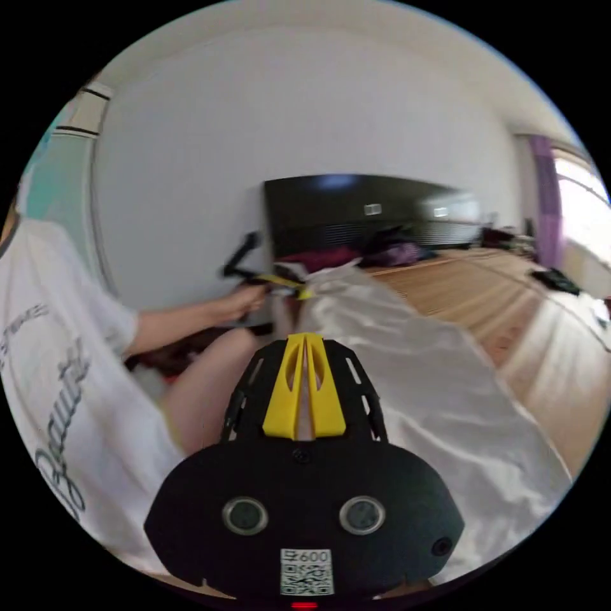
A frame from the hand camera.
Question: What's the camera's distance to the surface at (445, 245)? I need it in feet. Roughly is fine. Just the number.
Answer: 8

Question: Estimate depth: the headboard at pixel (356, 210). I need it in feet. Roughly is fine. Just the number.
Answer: 7

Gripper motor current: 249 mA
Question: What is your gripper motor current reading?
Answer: 249 mA

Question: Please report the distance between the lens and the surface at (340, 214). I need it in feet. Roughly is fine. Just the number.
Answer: 7

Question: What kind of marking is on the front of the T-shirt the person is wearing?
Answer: Dark printed lettering

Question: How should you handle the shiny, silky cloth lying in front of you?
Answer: Grip it gently but securely near an edge and move slowly, since slippery fabric can slide or snag.

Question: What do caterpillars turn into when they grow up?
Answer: Caterpillars turn into butterflies or moths.

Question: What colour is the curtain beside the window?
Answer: The curtain is purple.

